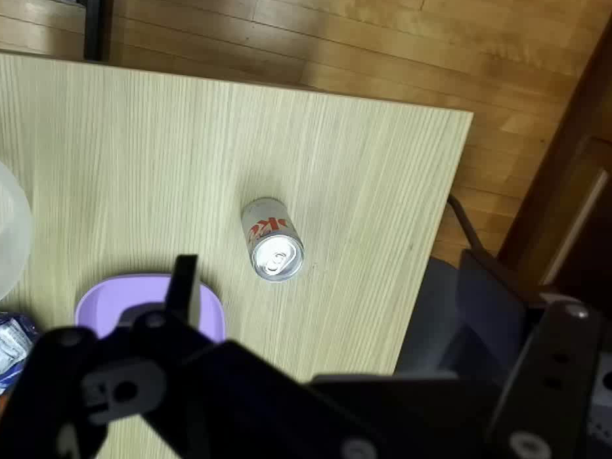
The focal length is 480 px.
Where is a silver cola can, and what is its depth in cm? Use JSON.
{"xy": [274, 243], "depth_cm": 47.8}
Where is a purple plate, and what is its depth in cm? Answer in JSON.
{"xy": [121, 292], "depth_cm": 60.6}
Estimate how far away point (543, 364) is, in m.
0.086
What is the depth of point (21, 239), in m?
0.515
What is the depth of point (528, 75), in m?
1.285
